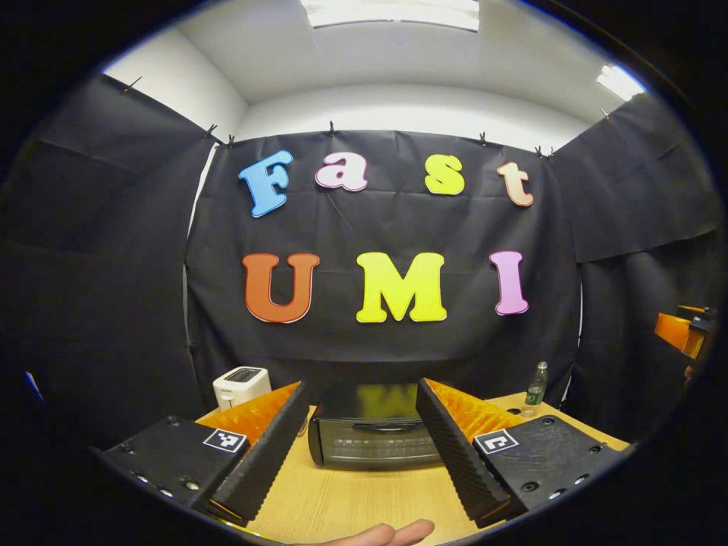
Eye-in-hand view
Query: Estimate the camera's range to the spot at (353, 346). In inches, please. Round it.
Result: Approximately 32 in.
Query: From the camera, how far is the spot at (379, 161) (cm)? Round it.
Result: Approximately 97 cm.
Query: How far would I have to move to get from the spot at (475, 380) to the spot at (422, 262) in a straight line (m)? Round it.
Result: Approximately 0.56 m.
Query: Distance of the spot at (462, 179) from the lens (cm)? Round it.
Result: Approximately 96 cm.
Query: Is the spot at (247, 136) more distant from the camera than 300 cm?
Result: Nope.
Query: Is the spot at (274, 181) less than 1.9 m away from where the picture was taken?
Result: Yep.
